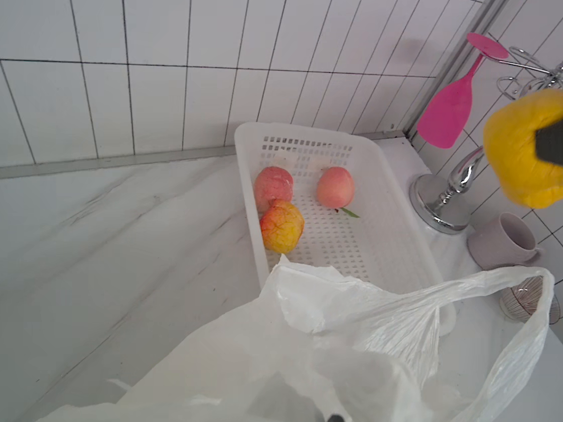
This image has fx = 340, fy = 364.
Does the peach at (336, 183) fit in 5 centimetres of space side to side?
1) Yes
2) No
2
how far apart the white basket at (376, 248) and the peach at (336, 183)
1) 46.6 centimetres
2) 23.9 centimetres
3) 12.3 centimetres
3
